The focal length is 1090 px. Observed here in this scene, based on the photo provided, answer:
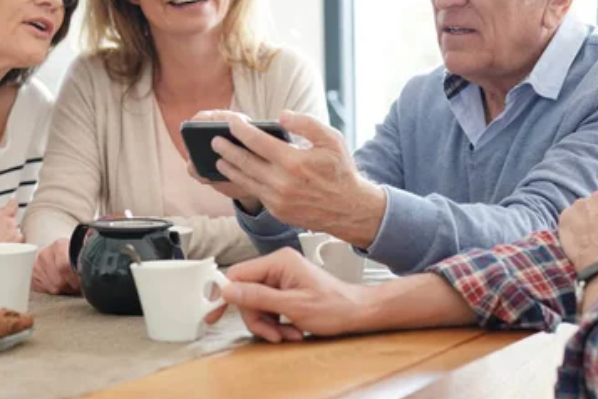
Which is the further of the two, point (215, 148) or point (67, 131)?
point (67, 131)

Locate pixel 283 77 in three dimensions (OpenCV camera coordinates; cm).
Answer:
(-3, -24, 216)

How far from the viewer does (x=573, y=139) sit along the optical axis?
63.6 inches

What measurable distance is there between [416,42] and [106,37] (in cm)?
226

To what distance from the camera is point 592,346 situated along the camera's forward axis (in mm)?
944

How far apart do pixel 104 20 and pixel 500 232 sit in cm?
110

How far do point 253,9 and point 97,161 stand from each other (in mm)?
457

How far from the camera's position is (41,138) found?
218 cm

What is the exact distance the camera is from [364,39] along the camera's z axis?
173 inches

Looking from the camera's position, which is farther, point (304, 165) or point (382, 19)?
point (382, 19)

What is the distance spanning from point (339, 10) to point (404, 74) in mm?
365

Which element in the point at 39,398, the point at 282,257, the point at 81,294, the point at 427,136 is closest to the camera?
the point at 39,398

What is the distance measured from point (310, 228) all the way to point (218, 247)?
1.52ft

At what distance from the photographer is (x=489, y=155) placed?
1811mm

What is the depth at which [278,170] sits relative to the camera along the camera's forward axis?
4.43 feet

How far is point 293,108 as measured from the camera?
2137 millimetres

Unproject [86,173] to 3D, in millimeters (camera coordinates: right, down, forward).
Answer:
(-409, -50, 2077)

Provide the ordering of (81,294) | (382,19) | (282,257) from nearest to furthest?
1. (282,257)
2. (81,294)
3. (382,19)

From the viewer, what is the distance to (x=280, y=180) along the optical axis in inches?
53.2

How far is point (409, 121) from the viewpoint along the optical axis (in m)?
2.00

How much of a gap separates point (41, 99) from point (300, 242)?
0.87 meters

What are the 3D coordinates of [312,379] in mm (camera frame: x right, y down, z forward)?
(13, 171, 1035)

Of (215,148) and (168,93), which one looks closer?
(215,148)
